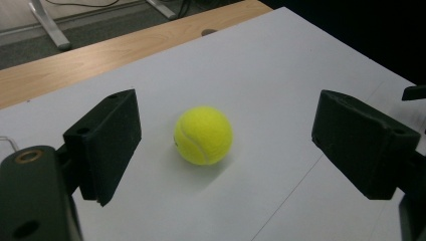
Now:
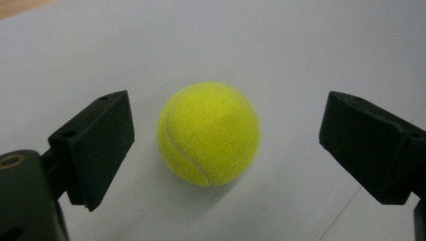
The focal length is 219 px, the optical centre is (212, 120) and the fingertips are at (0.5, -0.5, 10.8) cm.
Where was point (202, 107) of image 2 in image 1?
[200, 115]
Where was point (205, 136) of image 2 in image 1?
[202, 128]
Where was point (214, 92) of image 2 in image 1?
[205, 109]
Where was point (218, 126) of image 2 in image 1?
[209, 123]
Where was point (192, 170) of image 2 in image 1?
[194, 148]
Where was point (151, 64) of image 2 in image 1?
[163, 106]
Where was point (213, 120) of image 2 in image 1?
[206, 121]
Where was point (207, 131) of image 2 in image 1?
[203, 126]
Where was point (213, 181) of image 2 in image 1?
[207, 156]
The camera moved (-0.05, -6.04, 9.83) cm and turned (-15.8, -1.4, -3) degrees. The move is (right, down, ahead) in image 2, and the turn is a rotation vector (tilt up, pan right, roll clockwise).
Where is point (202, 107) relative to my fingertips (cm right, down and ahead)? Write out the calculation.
Same point in image 1: (200, 115)
Lens distortion: small
With the camera's turn undone = (200, 115) rotated by (15.8, 1.4, 3) degrees = (207, 52)
Parallax in y = 52 - 107 = -55 px
Pixels from centre = 52 - 120 = -68 px
Depth = (focal length × move down - pixels from centre × move ahead) / parallax = (219 × (-6.04) - (-68) × 9.83) / (-55) = (-1322.76 - (-668.44)) / (-55) = -654.32 / (-55) = 11.9 cm
Right of the camera = (x - centre x) × depth / focal length = (202 - 212) × 11.9 / 219 = -0.5 cm
Down from the camera = (y - centre y) × depth / focal length = (107 - 120) × 11.9 / 219 = -0.7 cm
From the fingertips = (right, down, depth) - fingertips = (-0.5, -0.7, 11.9) - (0.5, -0.5, 10.8) = (-1.0, -0.2, 1.1) cm
Would the fingertips close on that exact spot? maybe
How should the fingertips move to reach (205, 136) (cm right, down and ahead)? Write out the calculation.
Same point in image 1: (202, 128)
Lens distortion: small
With the camera's turn undone = (202, 128) rotated by (15.8, 1.4, 3) degrees = (208, 66)
Parallax in y = 66 - 136 = -70 px
Pixels from centre = 66 - 120 = -54 px
Depth = (focal length × move down - pixels from centre × move ahead) / parallax = (219 × (-6.04) - (-54) × 9.83) / (-70) = (-1322.76 - (-530.82)) / (-70) = -791.94 / (-70) = 11.3 cm
Right of the camera = (x - centre x) × depth / focal length = (205 - 212) × 11.3 / 219 = -0.4 cm
Down from the camera = (y - centre y) × depth / focal length = (136 - 120) × 11.3 / 219 = 0.8 cm
From the fingertips = (right, down, depth) - fingertips = (-0.4, 0.8, 11.3) - (0.5, -0.5, 10.8) = (-0.9, 1.3, 0.5) cm
Would the fingertips close on that exact spot? maybe
